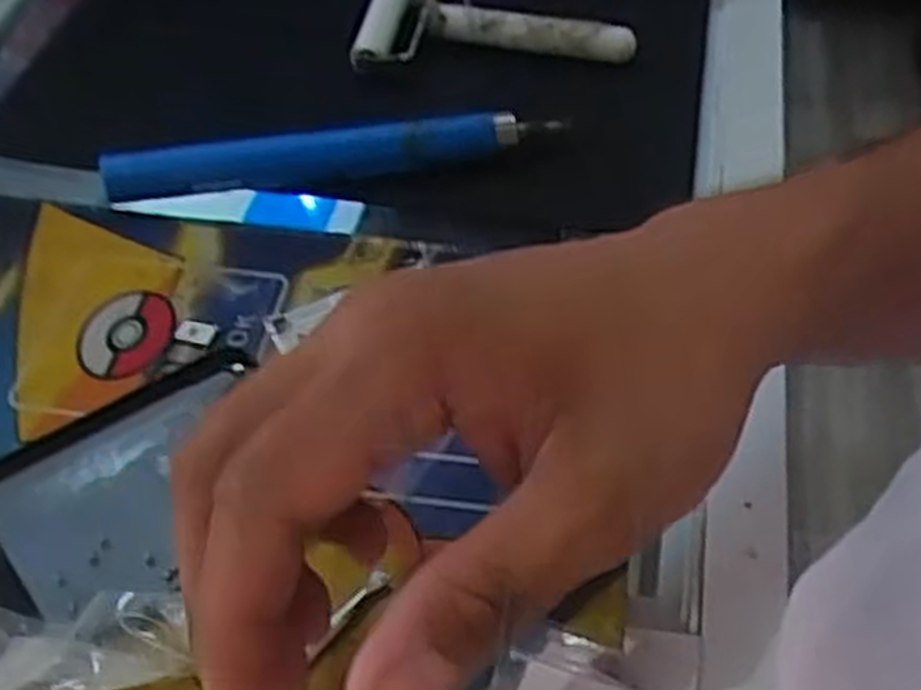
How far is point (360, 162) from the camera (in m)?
0.403
